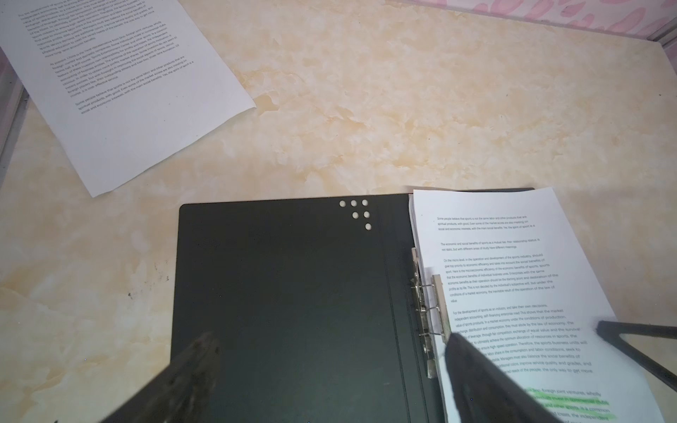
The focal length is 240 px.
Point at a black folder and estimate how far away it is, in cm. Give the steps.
Position in the image: (292, 281)
Endpoints: (173, 316), (419, 308)
Size in the image = sqrt((419 - 173)^2 + (316 - 308)^2) = 246 px
Physical size ≈ 26.5 cm
Depth = focal length * physical size / size in the image = 240 * 26.5 / 246 = 25.9 cm
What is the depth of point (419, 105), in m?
0.363
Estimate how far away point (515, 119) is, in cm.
38.7
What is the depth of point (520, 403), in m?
0.060
